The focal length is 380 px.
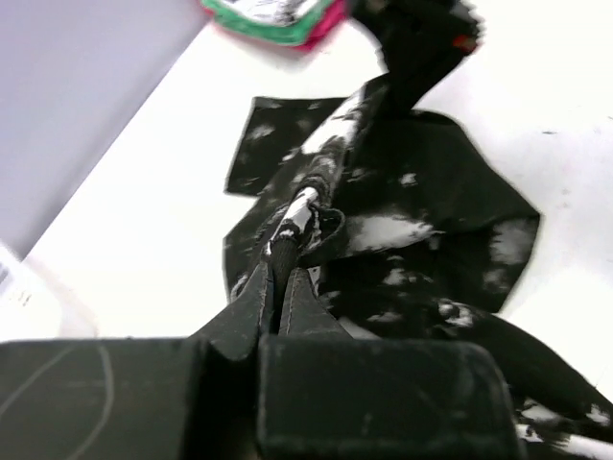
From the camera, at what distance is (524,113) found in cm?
44.5

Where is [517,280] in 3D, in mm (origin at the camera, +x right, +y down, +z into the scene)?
(210, 51, 375)

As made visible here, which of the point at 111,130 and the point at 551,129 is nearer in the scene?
the point at 551,129

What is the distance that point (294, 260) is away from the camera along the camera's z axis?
0.149m

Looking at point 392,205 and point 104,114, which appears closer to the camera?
point 392,205

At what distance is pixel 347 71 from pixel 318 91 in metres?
0.049

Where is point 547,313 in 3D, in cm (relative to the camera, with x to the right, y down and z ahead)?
(24.0, 8.3, 37.5)

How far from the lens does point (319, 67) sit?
1.787ft

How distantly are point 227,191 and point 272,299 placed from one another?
425mm

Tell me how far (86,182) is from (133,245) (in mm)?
158

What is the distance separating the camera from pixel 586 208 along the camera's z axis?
15.55 inches

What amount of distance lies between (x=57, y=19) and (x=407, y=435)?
613mm

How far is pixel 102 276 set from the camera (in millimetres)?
532

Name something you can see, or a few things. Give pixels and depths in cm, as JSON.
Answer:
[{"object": "trousers", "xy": [432, 192], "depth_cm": 37.6}]

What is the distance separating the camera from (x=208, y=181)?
533 mm

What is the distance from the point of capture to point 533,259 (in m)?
0.393

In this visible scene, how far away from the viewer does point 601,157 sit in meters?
0.407

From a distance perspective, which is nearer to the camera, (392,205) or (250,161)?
(392,205)
